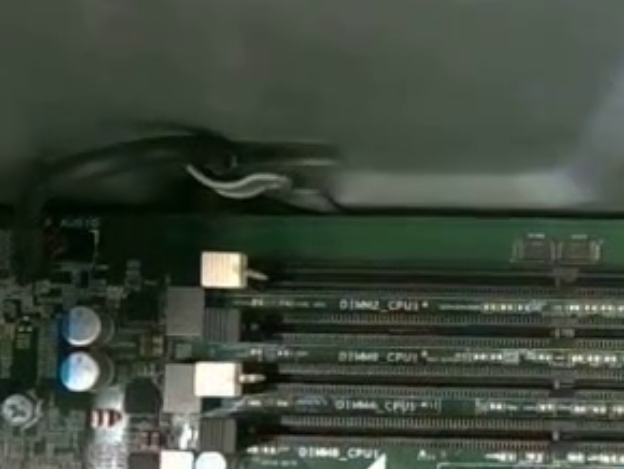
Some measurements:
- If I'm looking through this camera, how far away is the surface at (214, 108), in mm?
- It's 129 mm away.
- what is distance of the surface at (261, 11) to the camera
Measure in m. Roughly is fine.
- Roughly 0.10 m.
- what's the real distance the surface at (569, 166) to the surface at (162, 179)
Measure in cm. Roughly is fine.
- My estimate is 7 cm.
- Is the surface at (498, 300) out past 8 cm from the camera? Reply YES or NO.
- YES
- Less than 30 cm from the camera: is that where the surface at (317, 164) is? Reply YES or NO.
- YES
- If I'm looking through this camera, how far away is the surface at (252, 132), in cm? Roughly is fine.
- Approximately 14 cm.
